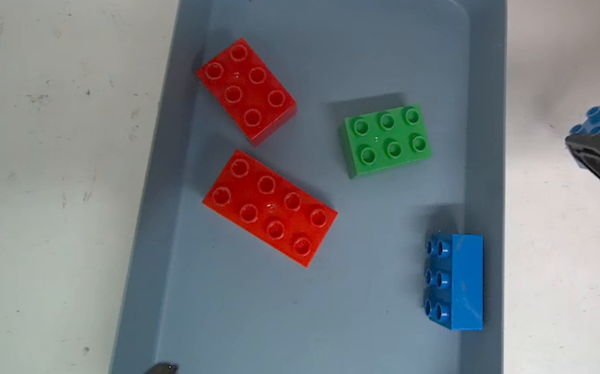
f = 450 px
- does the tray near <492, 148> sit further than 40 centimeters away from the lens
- No.
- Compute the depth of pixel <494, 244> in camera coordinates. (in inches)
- Approximately 9.8 inches.
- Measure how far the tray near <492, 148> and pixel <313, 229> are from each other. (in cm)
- About 11.8 centimeters apart.
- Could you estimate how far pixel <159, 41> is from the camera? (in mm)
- Roughly 283 millimeters from the viewpoint.
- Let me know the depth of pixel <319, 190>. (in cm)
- Depth: 27.8 centimeters.
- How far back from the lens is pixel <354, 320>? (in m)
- Around 0.273 meters.
